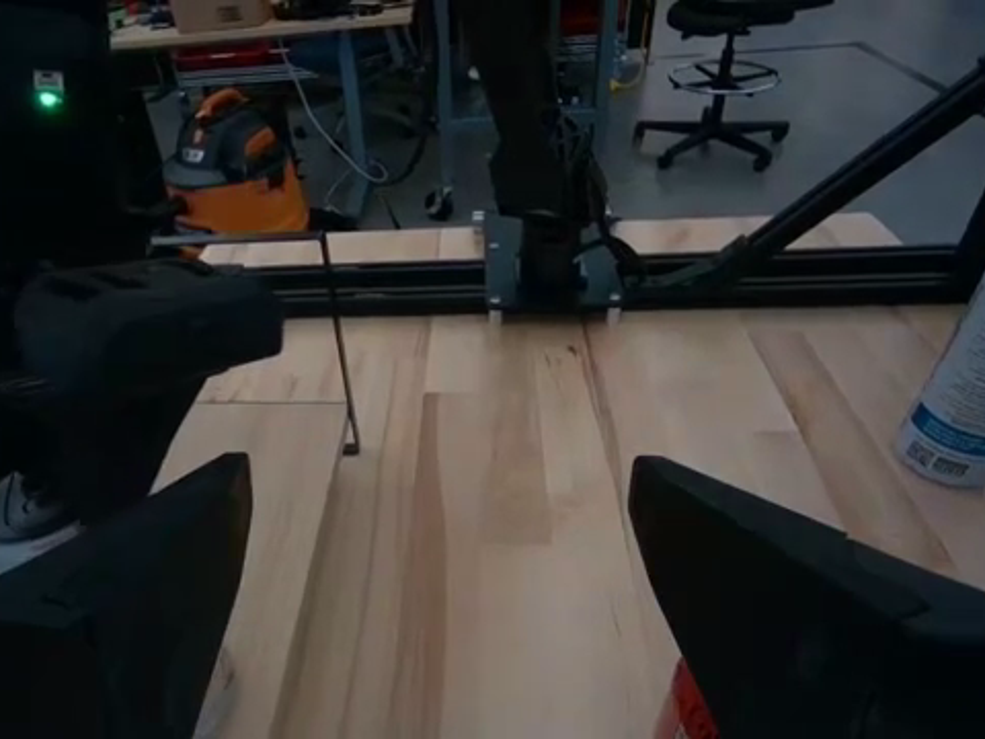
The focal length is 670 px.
Input: How much do the fingers need to go left or right to get in line with the white can at (981,401)? Roughly is fine.
Output: 13 in right
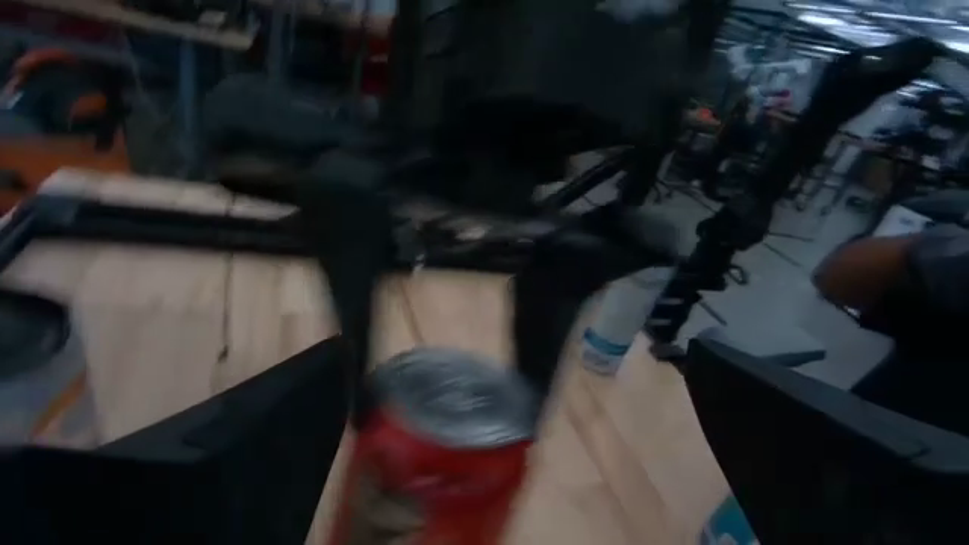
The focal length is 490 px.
Input: How much do the fingers need to go left or right to get in line with the red canned beverage? Roughly is fine.
Output: 1 in left
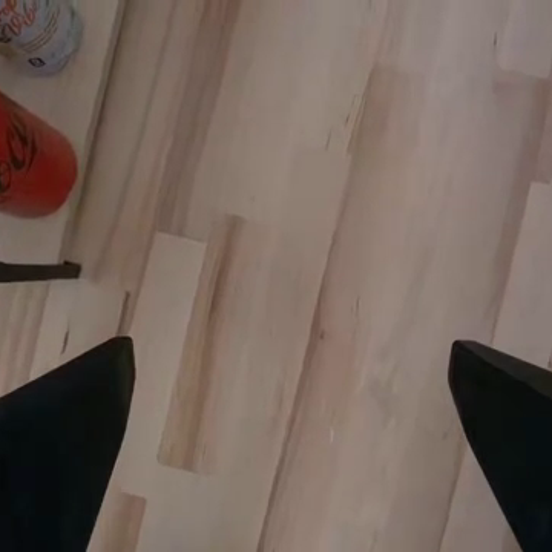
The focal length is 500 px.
Input: How much do the fingers need to go left or right to get in line with the pale can at (32,28)? Roughly is fine.
Output: 6 in left
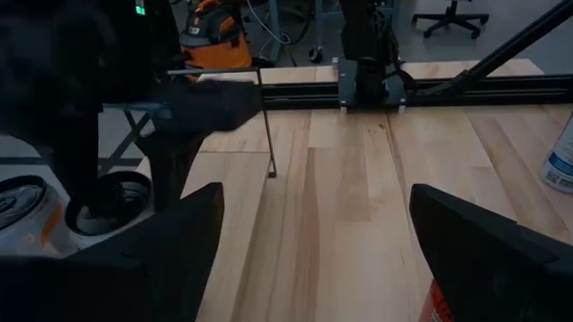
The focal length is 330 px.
Input: How much do the fingers need to go left or right to get in line with the can at (17,227)? Roughly is fine.
Output: 7 in left
